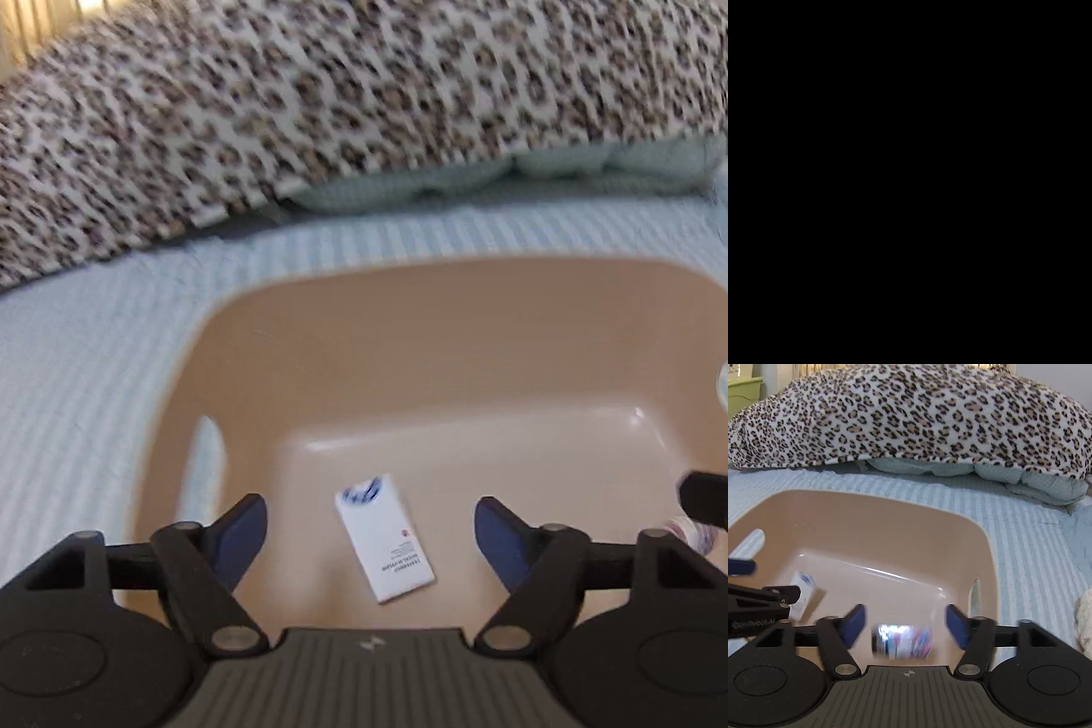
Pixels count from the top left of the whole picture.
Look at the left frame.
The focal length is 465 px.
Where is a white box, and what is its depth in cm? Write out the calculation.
Pixel: (385, 544)
Opposite edges: (354, 550), (412, 526)
Apparent span = sqrt((412 - 354)^2 + (550 - 526)^2) = 63 px
Real span ≈ 3.4 cm
Distance from the camera = focal length * real span / apparent span = 465 * 3.4 / 63 = 25.1 cm
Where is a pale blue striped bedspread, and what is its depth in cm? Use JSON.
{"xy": [19, 422], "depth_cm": 31.4}
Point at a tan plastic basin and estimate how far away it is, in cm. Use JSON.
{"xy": [433, 336], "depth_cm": 25.6}
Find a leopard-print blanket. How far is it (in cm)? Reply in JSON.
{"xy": [347, 113], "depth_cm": 41.6}
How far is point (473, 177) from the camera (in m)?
0.538
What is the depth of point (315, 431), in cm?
28.7
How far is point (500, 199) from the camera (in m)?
0.529
